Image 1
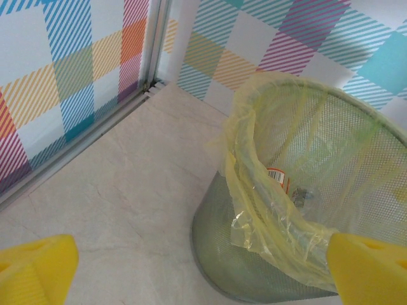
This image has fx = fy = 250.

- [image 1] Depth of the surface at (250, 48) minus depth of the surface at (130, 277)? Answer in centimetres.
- 15.9 centimeters
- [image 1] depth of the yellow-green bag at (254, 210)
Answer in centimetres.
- 21.6 centimeters
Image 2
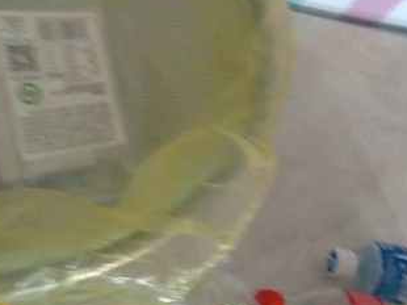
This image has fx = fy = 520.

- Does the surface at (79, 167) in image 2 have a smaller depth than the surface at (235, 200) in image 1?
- no
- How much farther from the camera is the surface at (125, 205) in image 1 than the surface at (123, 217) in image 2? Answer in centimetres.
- 27.5 centimeters
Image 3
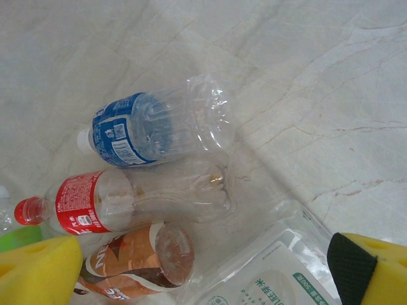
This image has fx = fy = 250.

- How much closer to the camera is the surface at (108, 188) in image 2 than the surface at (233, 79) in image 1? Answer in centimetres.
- 30.6 centimeters
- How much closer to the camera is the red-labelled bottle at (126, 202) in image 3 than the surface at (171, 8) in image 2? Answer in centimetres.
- 9.1 centimeters
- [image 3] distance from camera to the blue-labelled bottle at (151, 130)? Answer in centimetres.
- 19.7 centimeters
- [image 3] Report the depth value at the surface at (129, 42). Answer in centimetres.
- 27.5 centimeters
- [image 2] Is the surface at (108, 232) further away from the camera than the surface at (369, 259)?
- no
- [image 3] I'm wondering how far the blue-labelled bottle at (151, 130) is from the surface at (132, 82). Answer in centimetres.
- 10.5 centimeters
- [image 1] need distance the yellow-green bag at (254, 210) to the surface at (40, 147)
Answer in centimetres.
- 43.5 centimeters
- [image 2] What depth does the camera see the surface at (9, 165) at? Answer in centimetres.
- 28.3 centimeters
